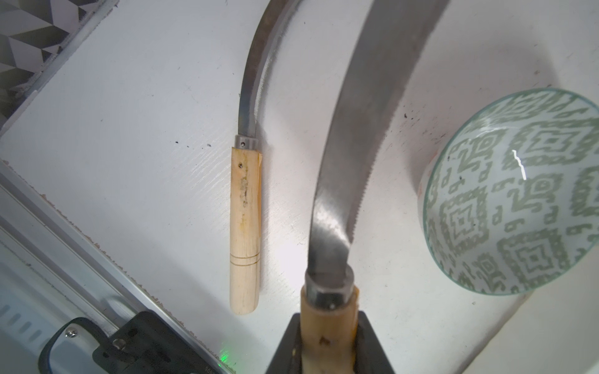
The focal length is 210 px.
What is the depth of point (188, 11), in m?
0.153
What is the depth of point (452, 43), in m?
0.156
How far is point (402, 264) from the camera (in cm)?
19.6
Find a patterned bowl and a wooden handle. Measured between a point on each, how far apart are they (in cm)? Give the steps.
Patterned bowl: at (508, 201), depth: about 16.5 cm
Wooden handle: at (246, 160), depth: about 15.5 cm
Gap across the image: about 20.5 cm
Depth gap = 16.5 - 15.5 = 1.0 cm
Distance = sqrt(gap across the image^2 + depth gap^2) = sqrt(20.5^2 + 1.0^2) = 20.5 cm
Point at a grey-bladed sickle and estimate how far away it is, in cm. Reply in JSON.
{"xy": [265, 36], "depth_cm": 14.9}
